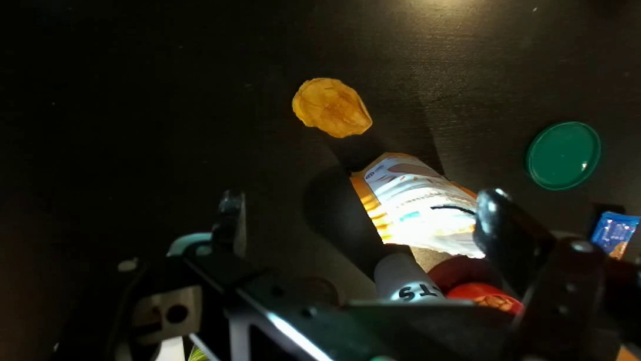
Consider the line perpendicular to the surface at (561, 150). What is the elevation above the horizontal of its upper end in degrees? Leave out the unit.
89
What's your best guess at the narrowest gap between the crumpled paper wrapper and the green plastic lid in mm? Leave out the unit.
206
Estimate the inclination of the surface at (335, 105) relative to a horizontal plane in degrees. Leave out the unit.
3
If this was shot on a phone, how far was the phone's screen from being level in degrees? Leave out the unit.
24
